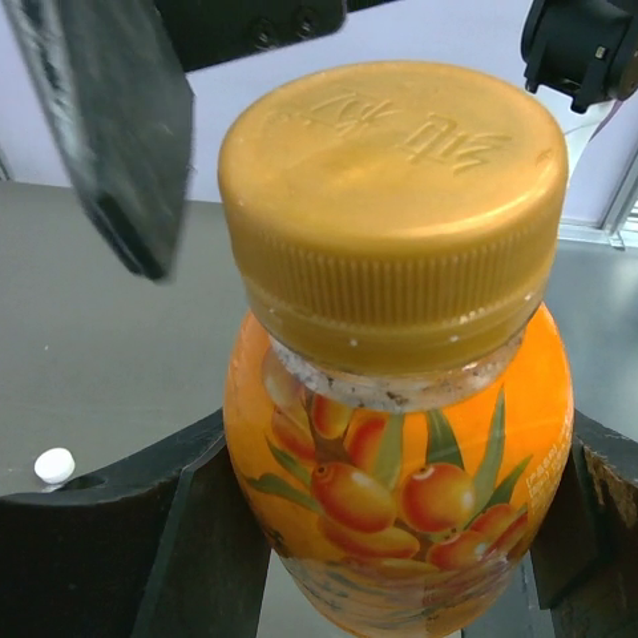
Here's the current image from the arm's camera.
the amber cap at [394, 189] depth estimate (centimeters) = 5.4
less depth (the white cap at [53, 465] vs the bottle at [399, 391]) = bottle
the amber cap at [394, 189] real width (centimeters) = 3.8
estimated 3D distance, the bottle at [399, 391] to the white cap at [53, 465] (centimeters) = 55.6
